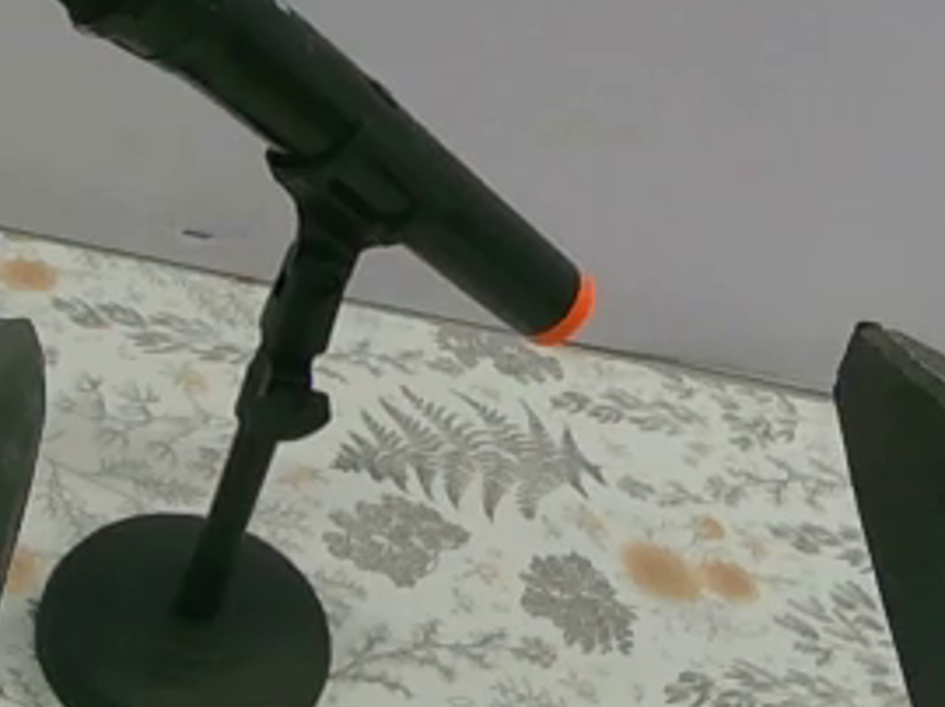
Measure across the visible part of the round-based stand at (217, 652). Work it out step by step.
True span ≈ 11.3 cm
Edge pixels: (43, 594), (325, 688)
Span in the image = √((325 - 43)² + (688 - 594)²) = 297 px
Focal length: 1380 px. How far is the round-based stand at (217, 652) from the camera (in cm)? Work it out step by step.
Distance from the camera = focal length · true span / span in the image = 1380 · 11.3 / 297 = 52.5 cm
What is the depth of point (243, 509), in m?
0.501
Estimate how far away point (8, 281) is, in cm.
69.6
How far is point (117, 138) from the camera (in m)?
0.752
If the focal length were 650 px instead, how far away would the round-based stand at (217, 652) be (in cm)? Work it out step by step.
Distance from the camera = focal length · true span / span in the image = 650 · 11.3 / 297 = 24.7 cm
